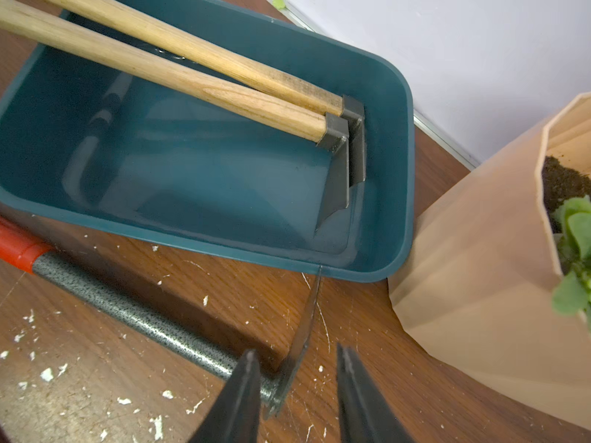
lateral correction for the flowerpot at pixel column 481, row 249	right
the flowerpot at pixel column 481, row 249 depth along approach from the fingertips (cm)	7
the flowerpot at pixel column 481, row 249 up/down from approach axis (gripper frame) (cm)	up: 1
